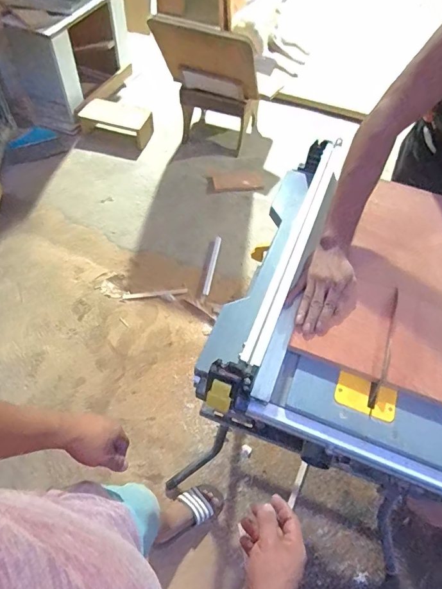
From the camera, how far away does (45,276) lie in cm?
183.3

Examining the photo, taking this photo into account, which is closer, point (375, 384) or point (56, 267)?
point (375, 384)

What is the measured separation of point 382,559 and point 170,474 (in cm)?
72.8

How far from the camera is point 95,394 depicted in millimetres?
1482

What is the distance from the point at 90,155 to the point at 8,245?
614 millimetres

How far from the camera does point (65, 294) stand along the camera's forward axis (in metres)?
1.752

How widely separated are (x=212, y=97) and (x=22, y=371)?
1.527 m

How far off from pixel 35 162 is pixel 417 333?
2.183 metres

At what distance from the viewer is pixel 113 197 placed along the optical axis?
188.9 cm

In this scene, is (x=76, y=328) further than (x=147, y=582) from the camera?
Yes

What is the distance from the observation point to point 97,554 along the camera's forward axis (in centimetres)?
31.5

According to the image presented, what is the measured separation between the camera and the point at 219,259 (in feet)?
5.981

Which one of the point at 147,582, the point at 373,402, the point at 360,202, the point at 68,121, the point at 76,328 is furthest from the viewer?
the point at 68,121

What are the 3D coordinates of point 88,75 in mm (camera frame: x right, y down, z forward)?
(-745, -1223, 2169)

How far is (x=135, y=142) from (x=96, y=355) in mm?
1137

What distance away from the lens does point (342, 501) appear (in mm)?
1276

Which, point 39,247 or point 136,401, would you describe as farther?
point 39,247

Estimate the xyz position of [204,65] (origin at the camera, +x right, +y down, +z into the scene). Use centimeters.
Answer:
(-7.5, -100.3, 171.6)

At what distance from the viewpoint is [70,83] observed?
1924 mm

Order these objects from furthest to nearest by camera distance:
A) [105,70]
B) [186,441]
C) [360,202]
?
1. [105,70]
2. [186,441]
3. [360,202]

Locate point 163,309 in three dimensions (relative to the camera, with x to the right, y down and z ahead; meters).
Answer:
(-0.253, 0.069, 1.677)

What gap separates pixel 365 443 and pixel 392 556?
0.916m

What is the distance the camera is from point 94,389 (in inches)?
58.79
